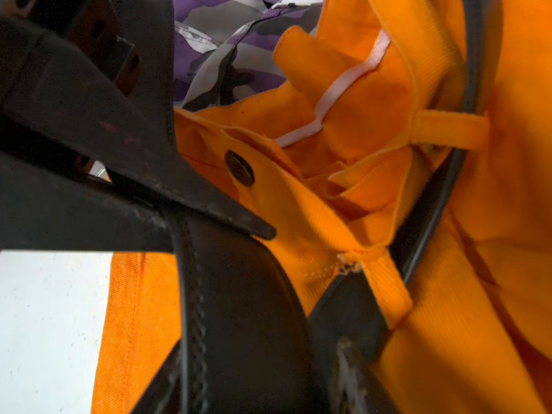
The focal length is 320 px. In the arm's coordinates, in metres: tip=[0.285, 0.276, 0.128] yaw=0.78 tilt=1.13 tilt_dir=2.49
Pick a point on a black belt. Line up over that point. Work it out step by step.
Black belt: pixel (234, 309)
Spot straight below the gripper: (265, 354)
Offset right in the picture ≈ -0.001 m
Offset up in the picture ≈ 0.005 m
Picture right, in the arm's axes = (cos(yaw), sin(yaw)) = (cos(0.78), sin(0.78)) = (0.711, 0.703)
Picture up, in the arm's axes = (-sin(yaw), cos(yaw)) = (-0.703, 0.711)
Move = offset right × picture right + offset up × picture up = -0.001 × (0.711, 0.703) + 0.005 × (-0.703, 0.711) = (-0.004, 0.003) m
Goal = tip + move = (0.285, 0.276) + (-0.004, 0.003) = (0.281, 0.279) m
Distance to move = √((-0.004)² + 0.003²) = 0.005 m
Lined up before moving (within 0.02 m)? 0.005 < 0.02, so yes
